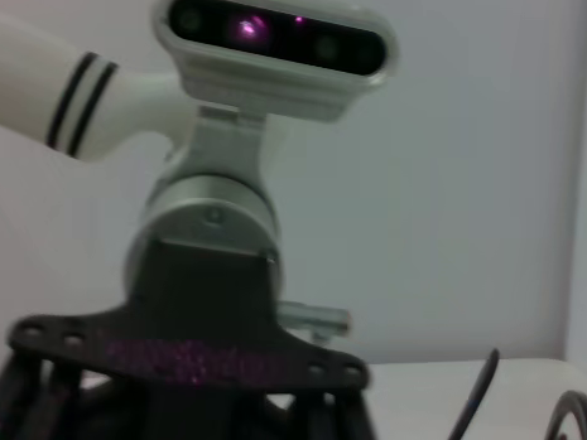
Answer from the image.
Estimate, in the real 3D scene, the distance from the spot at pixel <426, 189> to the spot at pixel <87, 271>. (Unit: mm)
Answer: 351 millimetres
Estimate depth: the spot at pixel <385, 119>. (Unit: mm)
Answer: 769 millimetres
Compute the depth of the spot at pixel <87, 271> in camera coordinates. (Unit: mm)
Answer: 755 millimetres
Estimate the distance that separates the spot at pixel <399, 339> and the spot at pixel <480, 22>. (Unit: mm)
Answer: 343 millimetres
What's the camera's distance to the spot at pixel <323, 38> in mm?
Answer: 215 millimetres
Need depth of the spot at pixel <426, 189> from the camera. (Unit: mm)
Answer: 794 millimetres
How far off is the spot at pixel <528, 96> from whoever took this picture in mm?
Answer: 790 millimetres
